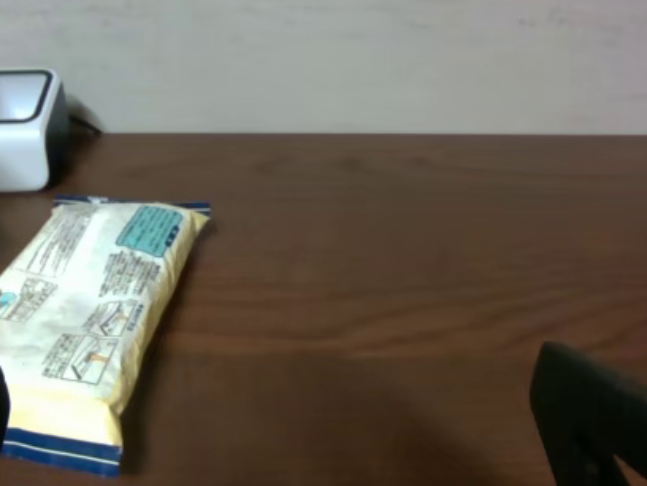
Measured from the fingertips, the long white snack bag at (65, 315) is 23.0 cm away.
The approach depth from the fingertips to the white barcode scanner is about 37.7 cm.
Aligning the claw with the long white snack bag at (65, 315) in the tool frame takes 11.3 cm to the left and 10.5 cm down.
